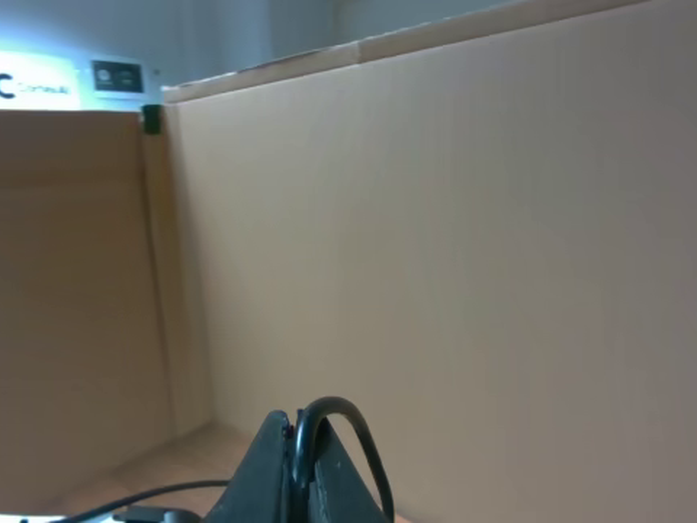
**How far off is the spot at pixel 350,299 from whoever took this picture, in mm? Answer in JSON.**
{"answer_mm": 817}

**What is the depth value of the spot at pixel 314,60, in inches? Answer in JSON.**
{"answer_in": 30.4}

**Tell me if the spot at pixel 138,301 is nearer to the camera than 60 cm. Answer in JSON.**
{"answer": false}

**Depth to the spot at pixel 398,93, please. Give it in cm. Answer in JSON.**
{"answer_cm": 69.2}

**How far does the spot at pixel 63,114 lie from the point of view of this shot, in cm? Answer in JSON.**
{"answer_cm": 84.7}

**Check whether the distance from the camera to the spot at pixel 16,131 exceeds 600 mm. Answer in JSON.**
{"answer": true}

